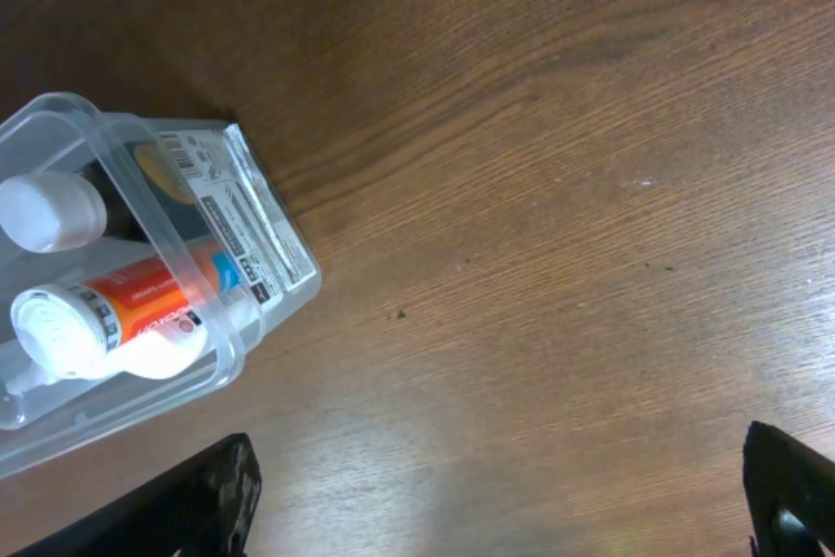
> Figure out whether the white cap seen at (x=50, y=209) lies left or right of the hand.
left
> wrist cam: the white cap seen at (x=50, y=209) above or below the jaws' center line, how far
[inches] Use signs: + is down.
-0.6
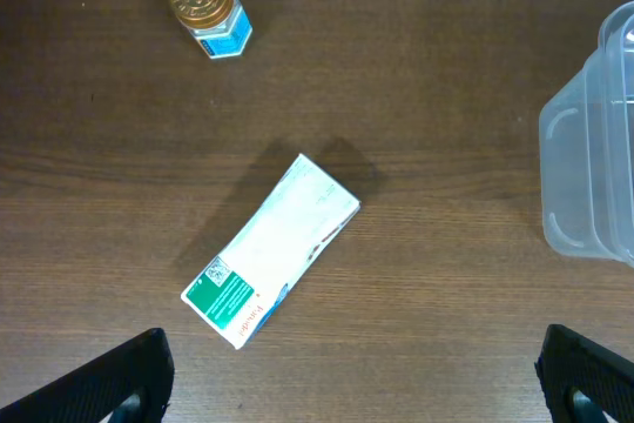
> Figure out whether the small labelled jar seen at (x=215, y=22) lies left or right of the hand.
left
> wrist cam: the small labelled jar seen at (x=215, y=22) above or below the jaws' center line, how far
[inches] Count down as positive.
-2.9
